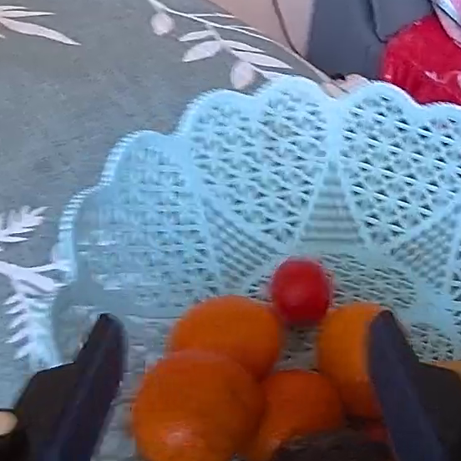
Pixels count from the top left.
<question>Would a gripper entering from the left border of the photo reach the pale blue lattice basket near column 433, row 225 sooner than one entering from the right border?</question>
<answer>No</answer>
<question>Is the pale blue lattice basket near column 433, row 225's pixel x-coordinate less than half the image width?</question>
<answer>No</answer>
